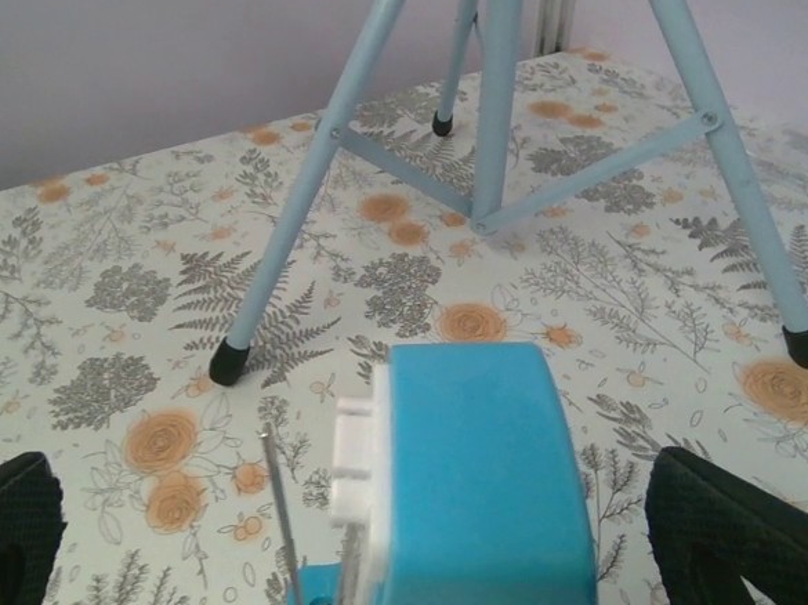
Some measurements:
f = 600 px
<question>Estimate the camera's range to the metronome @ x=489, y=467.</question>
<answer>7.8 cm</answer>
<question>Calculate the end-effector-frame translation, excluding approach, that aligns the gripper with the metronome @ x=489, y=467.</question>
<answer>Right 1.7 cm, up 1.6 cm</answer>
